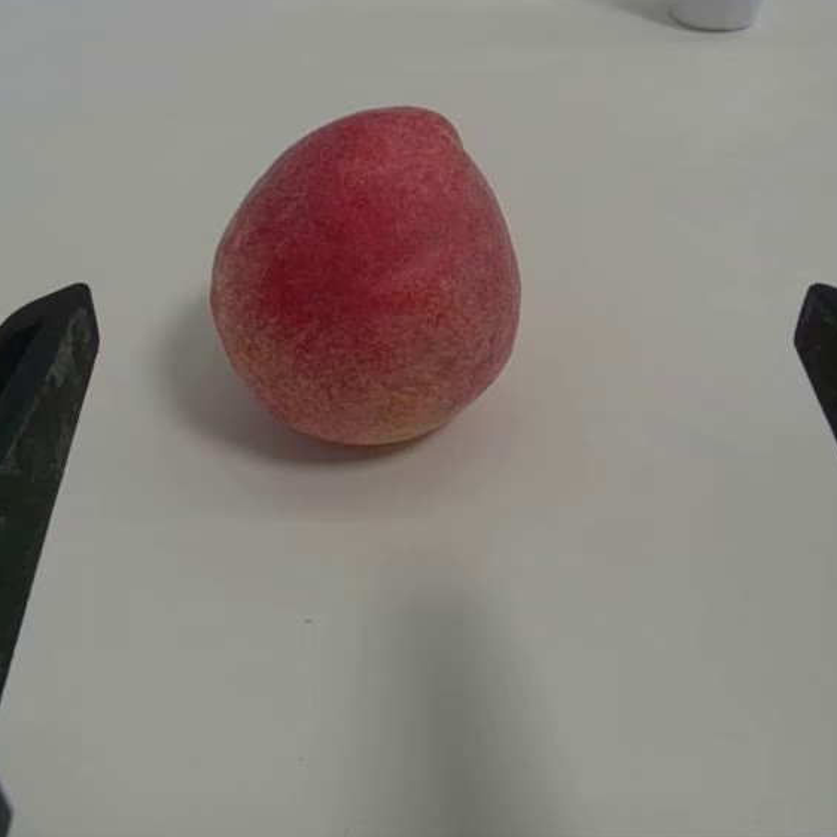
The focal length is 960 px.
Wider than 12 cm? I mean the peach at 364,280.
No

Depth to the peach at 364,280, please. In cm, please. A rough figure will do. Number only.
20

